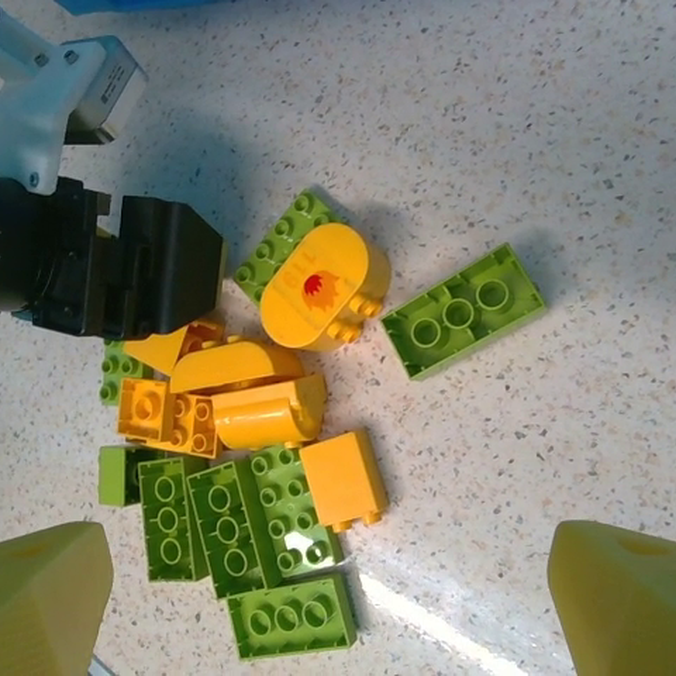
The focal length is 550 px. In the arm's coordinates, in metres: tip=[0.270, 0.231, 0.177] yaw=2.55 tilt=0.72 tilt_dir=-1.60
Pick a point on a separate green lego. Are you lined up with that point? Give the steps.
Separate green lego: at (462, 310)
Going straight down, the gripper lands at: (490, 464)
Gap right in the picture ≈ -0.005 m
Gap up in the picture ≈ 0.067 m
Picture right, in the arm's axes = (cos(yaw), sin(yaw)) = (cos(2.55), sin(2.55)) = (-0.830, 0.558)
Picture up, in the arm's axes = (-sin(yaw), cos(yaw)) = (-0.558, -0.830)
Move = gap right · picture right + gap up · picture up = -0.005 · (-0.830, 0.558) + 0.067 · (-0.558, -0.830) = (-0.033, -0.058) m
Target = tip + move = (0.270, 0.231) + (-0.033, -0.058) = (0.237, 0.173) m
Length of the move = √((-0.033)² + (-0.058)²) = 0.067 m
Lined up (within 0.02 m)? 0.067 ≥ 0.02, so no
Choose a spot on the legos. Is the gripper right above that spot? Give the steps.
Legos: at (278, 407)
Going straight down, the gripper lands at: (490, 464)
Gap right in the picture ≈ -0.088 m
Gap up in the picture ≈ 0.027 m
Picture right, in the arm's axes = (cos(yaw), sin(yaw)) = (cos(2.55), sin(2.55)) = (-0.830, 0.558)
Picture up, in the arm's axes = (-sin(yaw), cos(yaw)) = (-0.558, -0.830)
Move = gap right · picture right + gap up · picture up = -0.088 · (-0.830, 0.558) + 0.027 · (-0.558, -0.830) = (0.058, -0.072) m
Target = tip + move = (0.270, 0.231) + (0.058, -0.072) = (0.328, 0.159) m
Length of the move = √(0.058² + (-0.072)²) = 0.092 m
Lined up (within 0.02 m)? 0.092 ≥ 0.02, so no
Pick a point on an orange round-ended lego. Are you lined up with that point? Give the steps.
Orange round-ended lego: at (323, 290)
Going straight down, the gripper lands at: (490, 464)
Gap right in the picture ≈ -0.065 m
Gap up in the picture ≈ 0.078 m
Picture right, in the arm's axes = (cos(yaw), sin(yaw)) = (cos(2.55), sin(2.55)) = (-0.830, 0.558)
Picture up, in the arm's axes = (-sin(yaw), cos(yaw)) = (-0.558, -0.830)
Move = gap right · picture right + gap up · picture up = -0.065 · (-0.830, 0.558) + 0.078 · (-0.558, -0.830) = (0.010, -0.101) m
Target = tip + move = (0.270, 0.231) + (0.010, -0.101) = (0.280, 0.130) m
Length of the move = √(0.010² + (-0.101)²) = 0.101 m
Lined up (within 0.02 m)? 0.101 ≥ 0.02, so no
